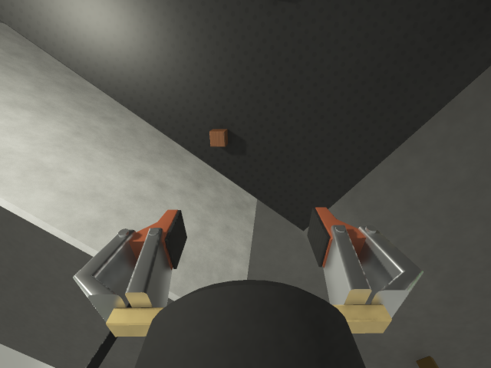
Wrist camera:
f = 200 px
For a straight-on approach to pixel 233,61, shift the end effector 1.8cm to the left and 9.1cm up.
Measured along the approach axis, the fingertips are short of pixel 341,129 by 23.1cm.
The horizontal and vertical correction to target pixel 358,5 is 14.9cm to the right and 15.3cm up.
